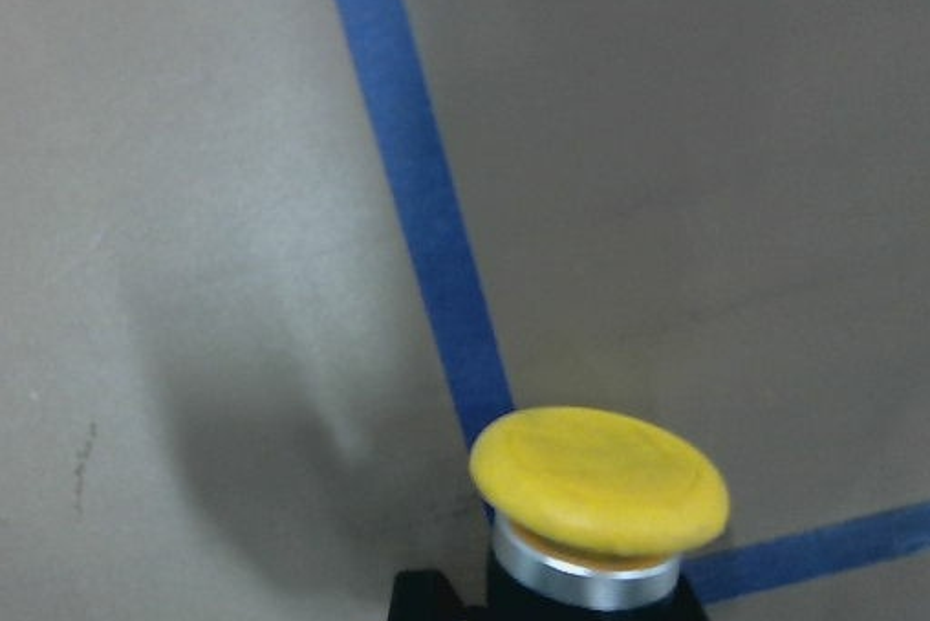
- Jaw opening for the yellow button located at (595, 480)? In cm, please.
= 4
